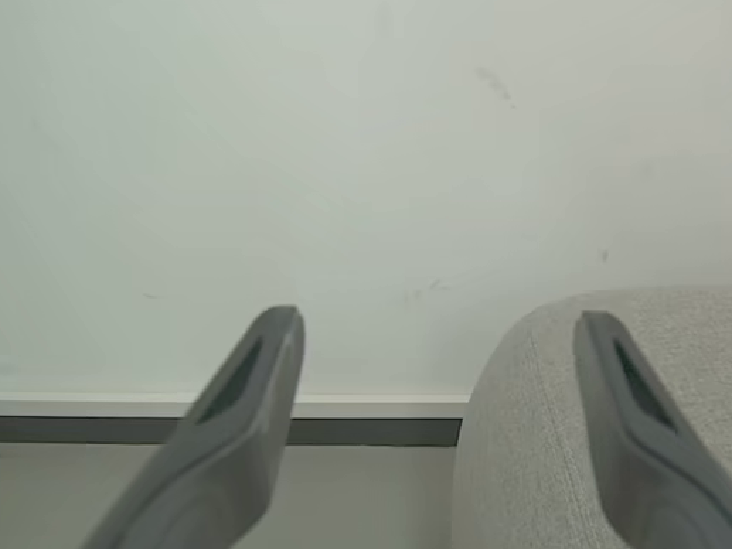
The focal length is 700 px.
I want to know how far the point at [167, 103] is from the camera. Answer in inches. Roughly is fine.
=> 26 in
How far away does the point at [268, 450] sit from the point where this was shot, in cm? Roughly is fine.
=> 9 cm
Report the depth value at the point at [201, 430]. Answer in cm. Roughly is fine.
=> 9 cm
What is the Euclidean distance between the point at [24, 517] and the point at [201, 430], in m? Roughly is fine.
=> 0.78 m
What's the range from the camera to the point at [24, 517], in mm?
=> 756 mm
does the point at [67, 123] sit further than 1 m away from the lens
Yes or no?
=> no
